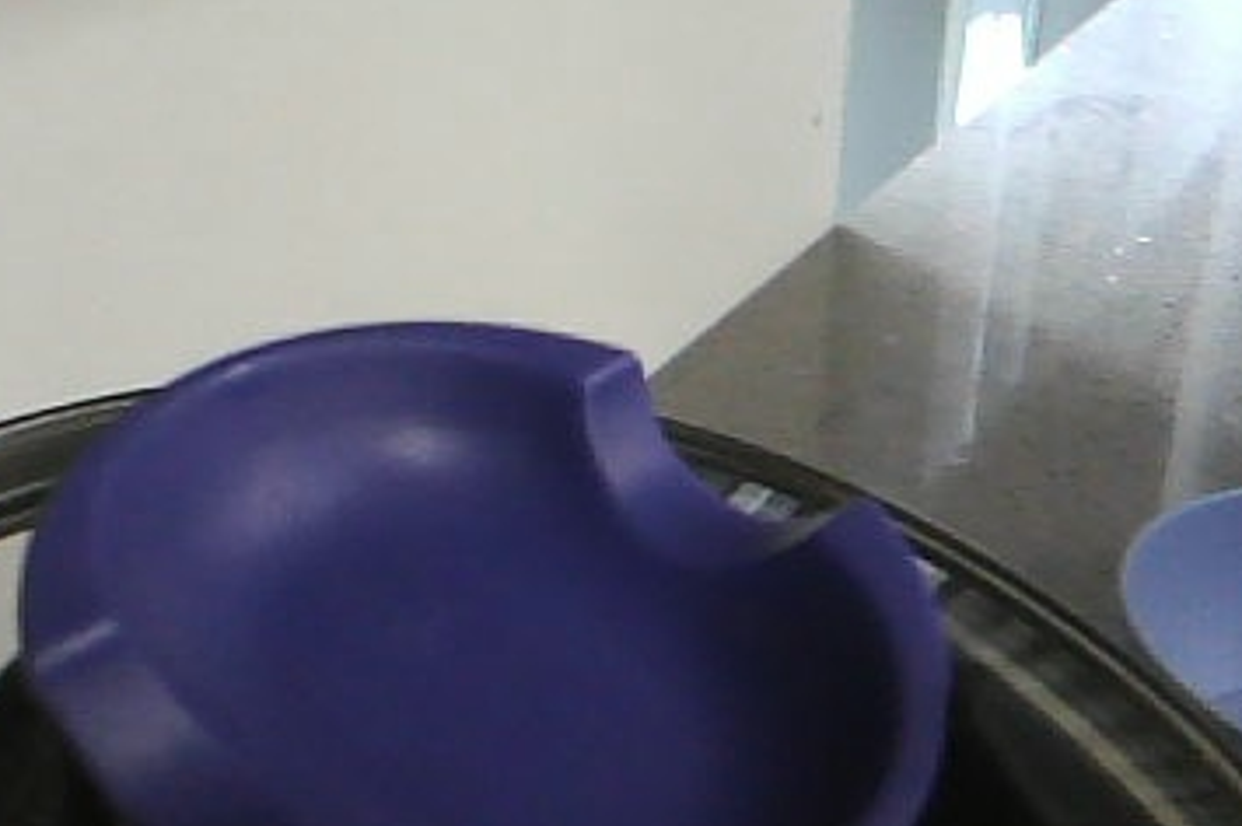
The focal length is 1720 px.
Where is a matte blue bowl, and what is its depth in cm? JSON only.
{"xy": [407, 645], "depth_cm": 12.2}
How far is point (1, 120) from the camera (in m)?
0.384
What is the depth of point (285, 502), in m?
0.129
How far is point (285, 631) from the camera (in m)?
0.120
